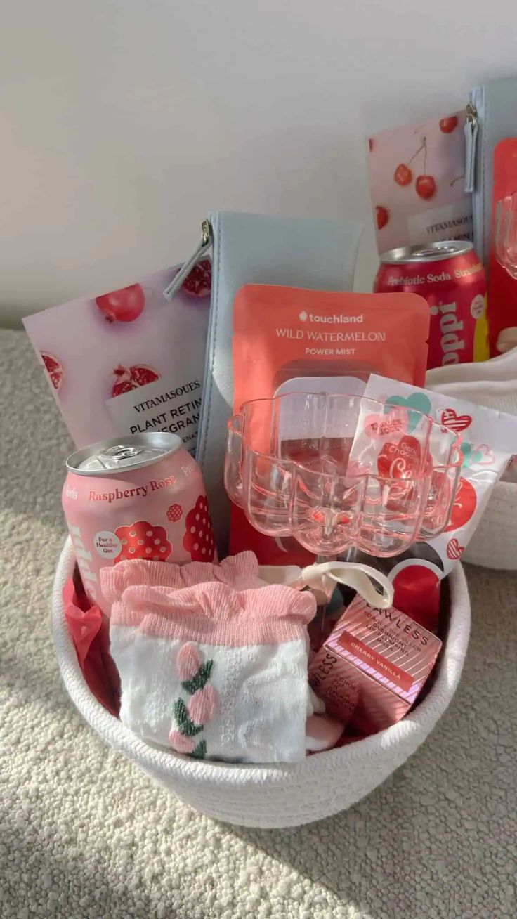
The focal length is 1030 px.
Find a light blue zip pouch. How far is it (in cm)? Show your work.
Pixel: (230, 272)
Edges: (220, 551), (286, 217)
Size in the image = √((286 - 220)² + (551 - 217)²) = 340 px
Real size ≈ 16.3 cm
Distance = focal length · real size / size in the image = 1030 · 16.3 / 340 = 49.4 cm
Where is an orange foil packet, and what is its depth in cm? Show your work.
Pixel: (317, 361)
Edges: (232, 551), (359, 295)
Size in the image = √((359 - 232)² + (551 - 295)²) = 286 px
Real size ≈ 13.2 cm
Distance = focal length · real size / size in the image = 1030 · 13.2 / 286 = 47.5 cm
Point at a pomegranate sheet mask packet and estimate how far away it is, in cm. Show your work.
Pixel: (128, 357)
Edges: (54, 394), (206, 319)
Size in the image = √((206 - 54)² + (394 - 319)²) = 169 px
Real size ≈ 8.4 cm
Distance = focal length · real size / size in the image = 1030 · 8.4 / 169 = 51.2 cm
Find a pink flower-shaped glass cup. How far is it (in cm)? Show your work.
Pixel: (341, 471)
Edges: (227, 455), (454, 488)
Size in the image = √((454 - 227)² + (488 - 455)²) = 229 px
Real size ≈ 9.8 cm
Distance = focal length · real size / size in the image = 1030 · 9.8 / 229 = 44.1 cm
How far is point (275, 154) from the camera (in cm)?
54.8
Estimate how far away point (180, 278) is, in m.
0.50
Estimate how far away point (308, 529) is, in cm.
43.1
